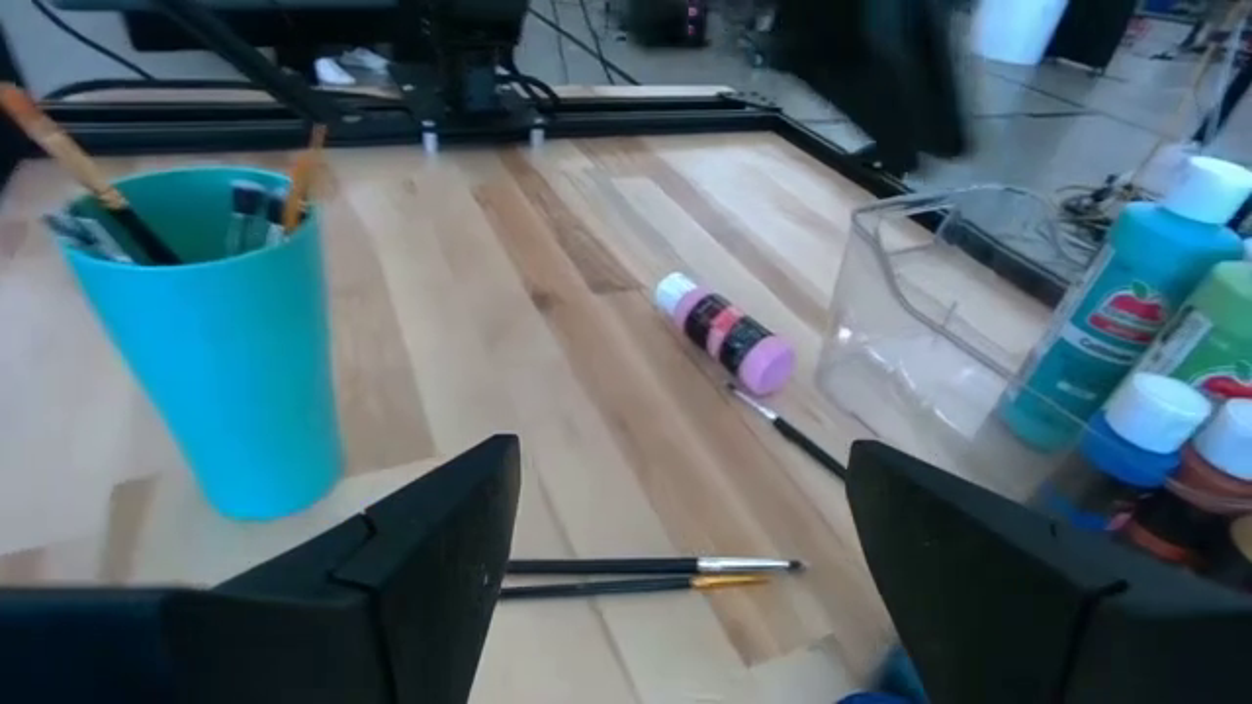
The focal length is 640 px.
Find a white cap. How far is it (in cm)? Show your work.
Pixel: (1159, 409)
Edges: (1131, 442), (1178, 382)
Size in the image = √((1178 − 1131)² + (442 − 382)²) = 76 px
Physical size ≈ 3.2 cm
Depth = focal length × physical size ÷ size in the image = 640 × 3.2 ÷ 76 = 26.9 cm
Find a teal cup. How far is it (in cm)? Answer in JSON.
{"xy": [216, 321], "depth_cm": 20.6}
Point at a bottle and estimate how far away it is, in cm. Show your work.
Pixel: (754, 352)
Edges: (706, 350), (741, 311)
Size in the image = √((741 − 706)² + (350 − 311)²) = 52 px
Physical size ≈ 3.2 cm
Depth = focal length × physical size ÷ size in the image = 640 × 3.2 ÷ 52 = 39.4 cm
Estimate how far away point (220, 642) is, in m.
0.040
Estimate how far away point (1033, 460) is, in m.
0.363
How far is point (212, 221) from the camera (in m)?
0.243
